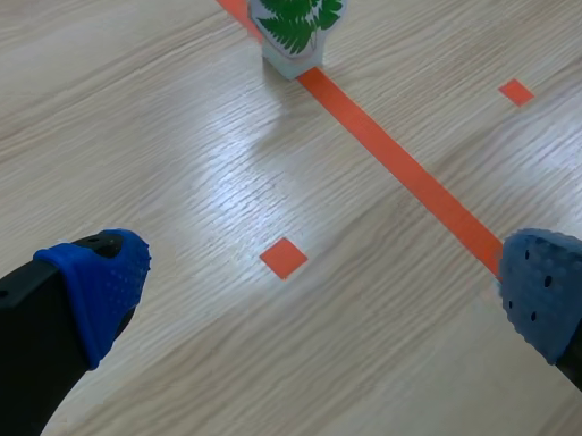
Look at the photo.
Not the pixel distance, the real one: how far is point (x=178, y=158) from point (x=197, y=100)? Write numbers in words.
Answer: Five centimetres
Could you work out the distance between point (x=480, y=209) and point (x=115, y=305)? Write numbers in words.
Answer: Twenty-four centimetres
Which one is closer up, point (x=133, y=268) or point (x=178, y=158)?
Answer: Point (x=133, y=268)
